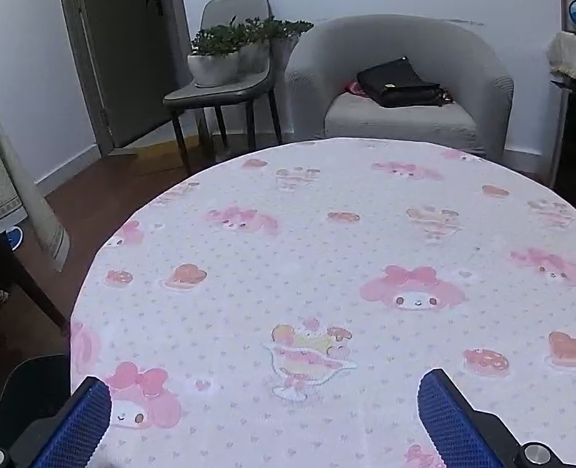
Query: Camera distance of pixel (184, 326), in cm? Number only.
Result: 24.6
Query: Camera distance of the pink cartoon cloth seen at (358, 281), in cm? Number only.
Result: 27.1
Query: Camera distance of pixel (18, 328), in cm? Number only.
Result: 100.0
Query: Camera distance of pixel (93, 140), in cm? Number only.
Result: 227.3
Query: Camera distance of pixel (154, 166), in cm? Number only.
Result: 193.6
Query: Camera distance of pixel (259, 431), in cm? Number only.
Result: 17.7
